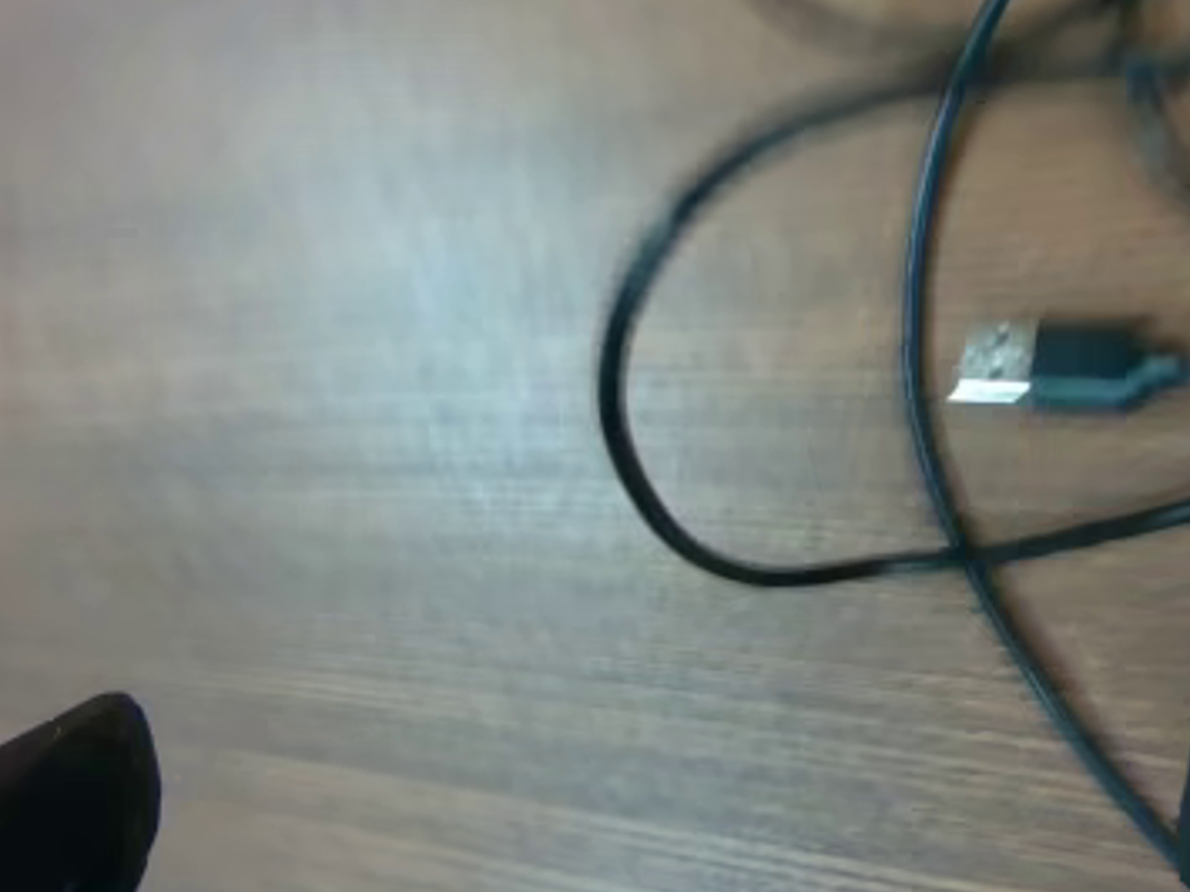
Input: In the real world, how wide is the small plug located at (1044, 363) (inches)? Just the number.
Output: 0.6
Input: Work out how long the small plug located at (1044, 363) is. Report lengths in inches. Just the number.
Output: 1.4
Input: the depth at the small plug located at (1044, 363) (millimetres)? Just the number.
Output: 175
